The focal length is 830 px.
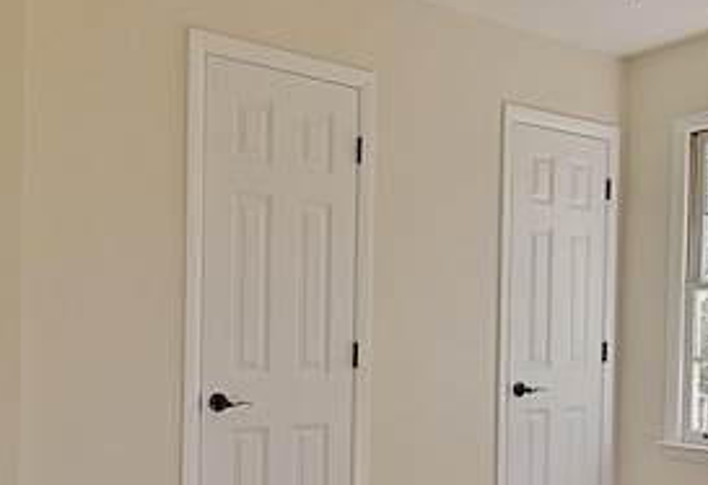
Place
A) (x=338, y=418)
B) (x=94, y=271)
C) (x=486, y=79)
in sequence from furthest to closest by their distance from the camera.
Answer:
1. (x=486, y=79)
2. (x=338, y=418)
3. (x=94, y=271)

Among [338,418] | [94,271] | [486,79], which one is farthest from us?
[486,79]

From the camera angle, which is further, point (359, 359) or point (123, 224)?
point (359, 359)

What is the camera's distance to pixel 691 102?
389 cm

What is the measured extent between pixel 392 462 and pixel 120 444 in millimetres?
1112

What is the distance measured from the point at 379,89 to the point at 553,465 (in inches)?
72.6

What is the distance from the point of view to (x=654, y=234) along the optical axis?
3957mm

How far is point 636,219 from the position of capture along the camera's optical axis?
4045mm

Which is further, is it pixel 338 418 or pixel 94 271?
pixel 338 418

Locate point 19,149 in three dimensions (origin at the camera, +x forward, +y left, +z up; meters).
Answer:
(2.28, 0.90, 0.24)

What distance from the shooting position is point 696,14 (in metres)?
3.59

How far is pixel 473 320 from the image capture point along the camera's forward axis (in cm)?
351

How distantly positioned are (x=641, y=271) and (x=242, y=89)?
2.14 metres

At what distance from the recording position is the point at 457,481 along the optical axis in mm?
3387

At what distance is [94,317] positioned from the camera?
258 cm

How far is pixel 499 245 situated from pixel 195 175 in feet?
4.68

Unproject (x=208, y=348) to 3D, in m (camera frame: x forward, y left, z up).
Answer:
(2.80, 0.49, -0.37)

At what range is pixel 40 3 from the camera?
259 cm

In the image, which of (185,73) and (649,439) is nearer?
(185,73)

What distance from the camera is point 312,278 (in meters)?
3.06

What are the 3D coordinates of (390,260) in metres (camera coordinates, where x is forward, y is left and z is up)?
(3.28, -0.14, -0.08)

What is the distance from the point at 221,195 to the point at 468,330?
124 centimetres

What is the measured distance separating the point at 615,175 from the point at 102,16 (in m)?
2.50
